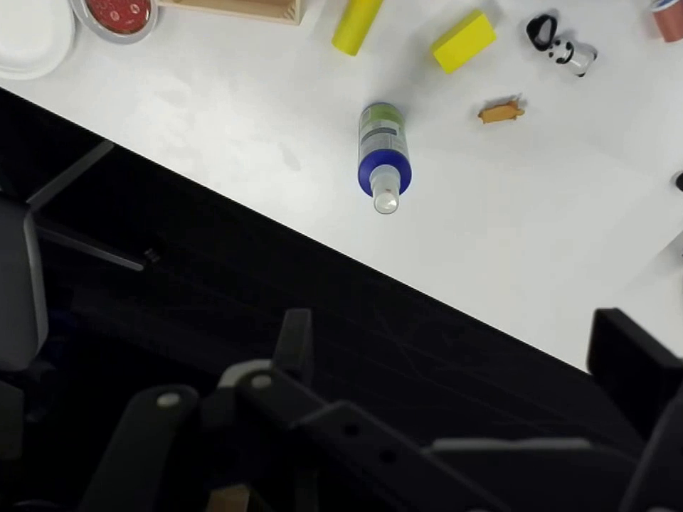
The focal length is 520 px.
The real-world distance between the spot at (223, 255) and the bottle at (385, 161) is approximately 1178 mm.
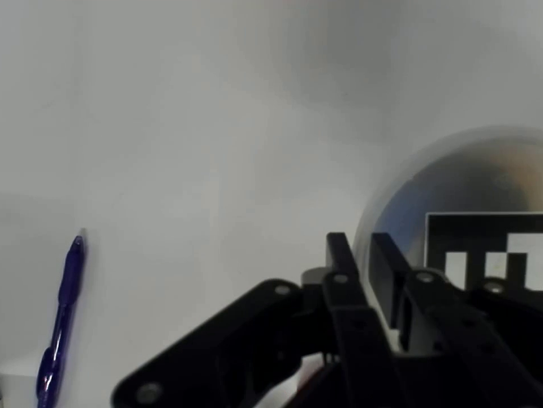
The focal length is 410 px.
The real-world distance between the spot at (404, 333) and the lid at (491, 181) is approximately 140 mm.
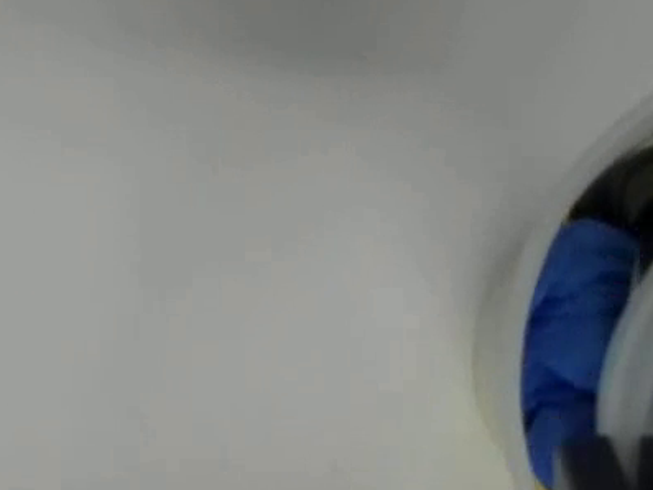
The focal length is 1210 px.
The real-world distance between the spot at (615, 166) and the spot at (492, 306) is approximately 42 mm.
